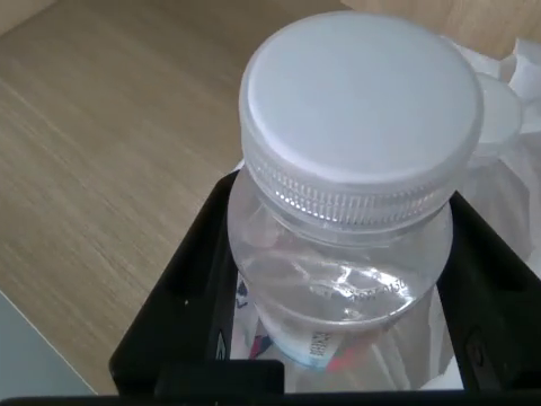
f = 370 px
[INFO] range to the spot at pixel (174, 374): 6 centimeters
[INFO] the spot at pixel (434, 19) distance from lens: 36 centimeters
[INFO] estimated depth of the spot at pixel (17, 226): 35 centimeters
